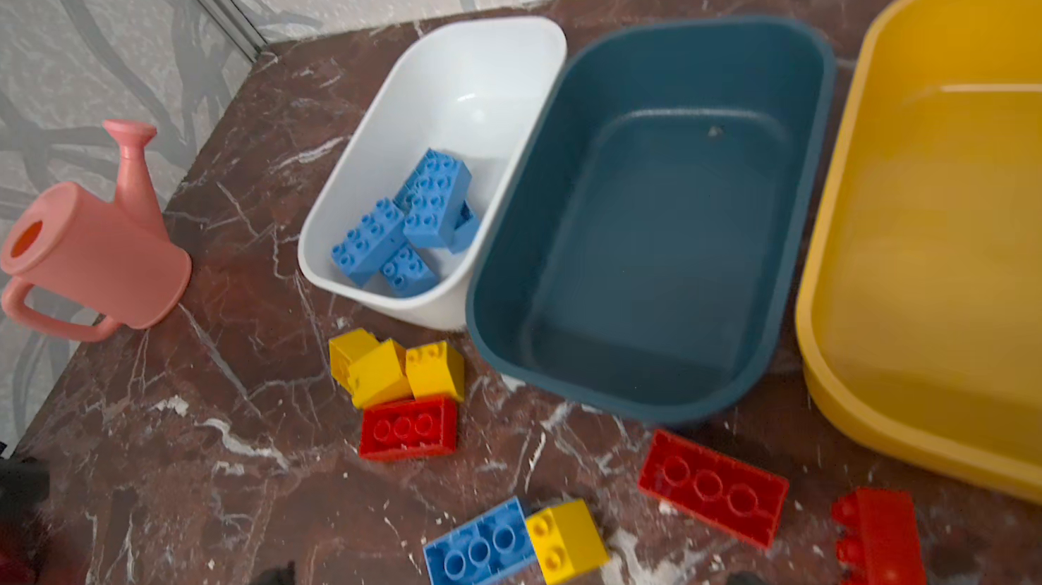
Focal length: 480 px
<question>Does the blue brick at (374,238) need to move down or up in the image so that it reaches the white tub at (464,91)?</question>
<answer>Up</answer>
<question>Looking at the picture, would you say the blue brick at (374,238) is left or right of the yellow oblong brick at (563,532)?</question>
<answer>Left</answer>
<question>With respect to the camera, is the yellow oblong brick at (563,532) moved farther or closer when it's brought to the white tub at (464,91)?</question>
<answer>Farther</answer>
